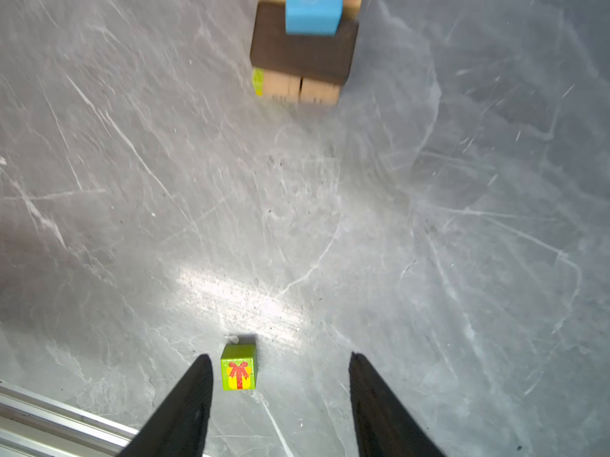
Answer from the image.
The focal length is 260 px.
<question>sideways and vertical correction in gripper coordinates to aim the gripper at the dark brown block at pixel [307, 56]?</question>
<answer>Right 1.8 centimeters, up 10.1 centimeters.</answer>
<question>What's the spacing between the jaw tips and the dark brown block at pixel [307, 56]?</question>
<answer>15.2 centimeters.</answer>
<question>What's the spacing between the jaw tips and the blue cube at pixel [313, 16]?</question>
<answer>15.5 centimeters.</answer>
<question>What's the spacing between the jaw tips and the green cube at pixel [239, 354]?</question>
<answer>15.0 centimeters.</answer>
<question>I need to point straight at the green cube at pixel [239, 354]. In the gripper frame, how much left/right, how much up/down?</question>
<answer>Left 3.5 centimeters, down 11.3 centimeters.</answer>
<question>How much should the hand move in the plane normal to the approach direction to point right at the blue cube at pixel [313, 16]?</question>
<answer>Right 1.9 centimeters, up 11.6 centimeters.</answer>
